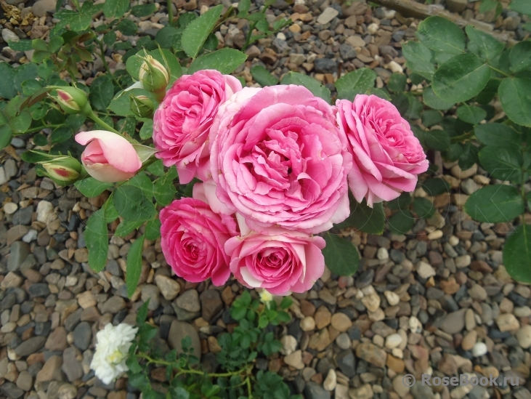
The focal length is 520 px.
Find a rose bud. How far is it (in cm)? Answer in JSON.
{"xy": [108, 156], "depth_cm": 28.7}
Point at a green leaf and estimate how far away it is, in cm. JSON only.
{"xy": [495, 203], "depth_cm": 41.1}
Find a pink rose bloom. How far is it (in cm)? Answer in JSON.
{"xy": [281, 159], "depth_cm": 27.6}
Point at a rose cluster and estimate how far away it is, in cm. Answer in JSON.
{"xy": [271, 174], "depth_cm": 26.8}
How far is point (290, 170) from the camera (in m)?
0.28
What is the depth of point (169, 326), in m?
0.56
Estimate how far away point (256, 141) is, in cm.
27.3
